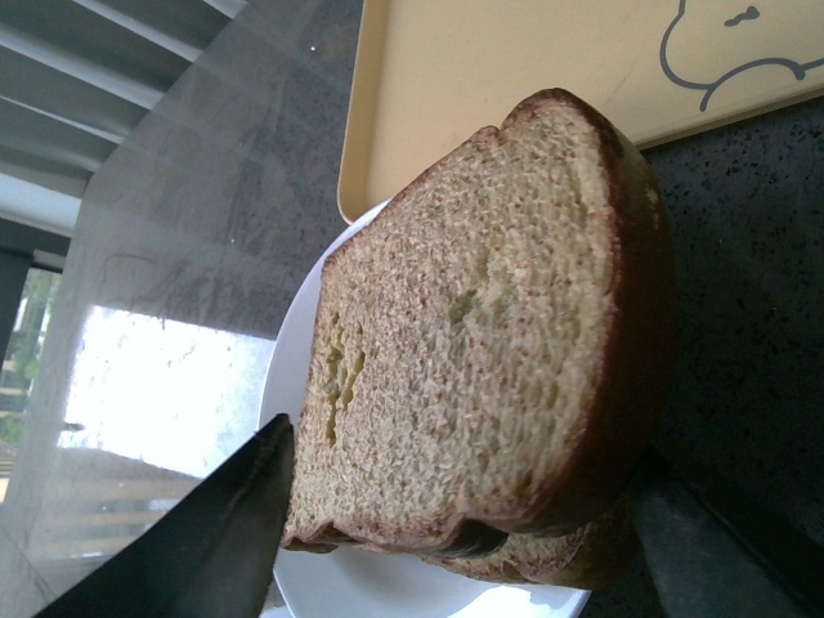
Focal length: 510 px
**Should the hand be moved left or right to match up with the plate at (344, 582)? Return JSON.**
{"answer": "left"}

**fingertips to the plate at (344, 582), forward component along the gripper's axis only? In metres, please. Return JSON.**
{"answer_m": 0.050}

